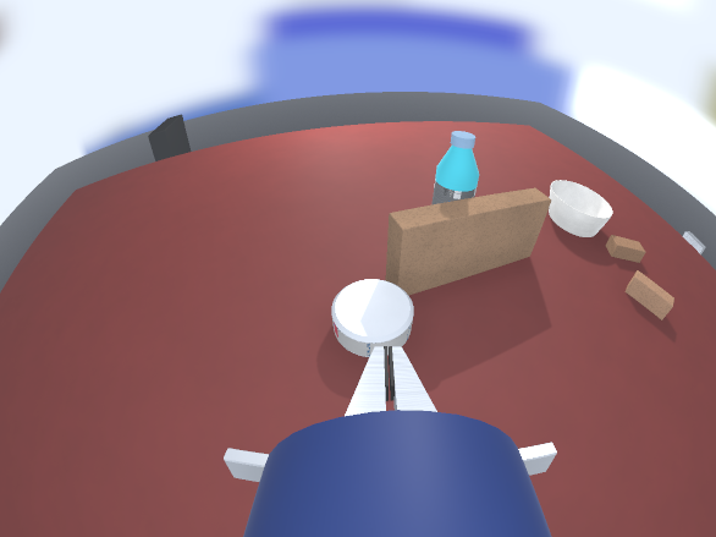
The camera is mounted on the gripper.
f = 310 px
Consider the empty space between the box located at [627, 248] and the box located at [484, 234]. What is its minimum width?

182 millimeters

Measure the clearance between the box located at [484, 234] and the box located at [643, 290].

175 millimeters

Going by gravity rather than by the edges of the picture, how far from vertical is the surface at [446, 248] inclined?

0 deg

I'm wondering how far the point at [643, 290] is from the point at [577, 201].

256 millimeters

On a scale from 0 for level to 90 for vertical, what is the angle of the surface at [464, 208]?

0 deg

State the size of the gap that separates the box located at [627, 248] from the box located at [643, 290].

69 millimeters

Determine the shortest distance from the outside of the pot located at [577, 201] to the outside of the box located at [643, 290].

111 millimeters

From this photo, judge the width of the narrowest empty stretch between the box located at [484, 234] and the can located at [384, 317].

6 millimeters

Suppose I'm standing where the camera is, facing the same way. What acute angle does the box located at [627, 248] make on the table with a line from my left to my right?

13 deg

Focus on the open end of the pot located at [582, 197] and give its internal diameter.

130 millimeters

